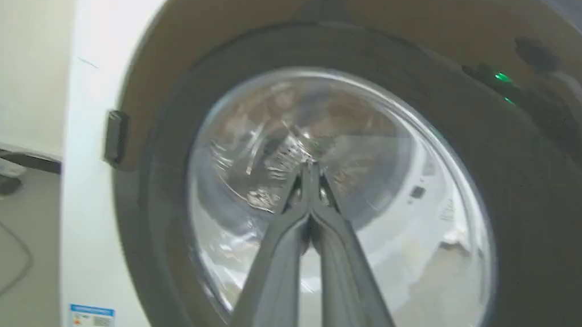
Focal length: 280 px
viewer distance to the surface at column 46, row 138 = 35.4 inches
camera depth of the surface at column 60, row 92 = 33.2 inches
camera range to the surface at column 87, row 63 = 12.4 inches
